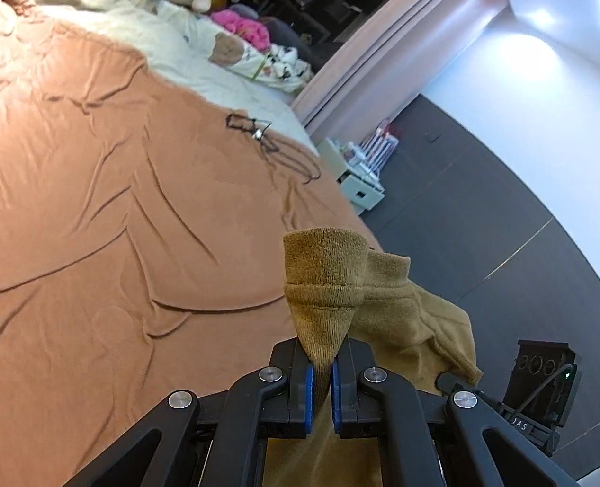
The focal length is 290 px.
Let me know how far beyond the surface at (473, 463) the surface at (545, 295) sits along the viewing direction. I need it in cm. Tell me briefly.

My estimate is 98.1 centimeters.

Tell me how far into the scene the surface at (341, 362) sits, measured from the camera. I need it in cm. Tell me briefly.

8.6 centimeters, roughly.

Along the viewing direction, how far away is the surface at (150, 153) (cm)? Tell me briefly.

The surface at (150, 153) sits about 52.3 centimeters away.

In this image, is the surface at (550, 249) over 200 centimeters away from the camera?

no

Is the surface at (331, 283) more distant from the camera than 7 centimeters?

yes

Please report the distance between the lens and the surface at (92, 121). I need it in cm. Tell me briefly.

It's roughly 44.2 centimeters from the lens.

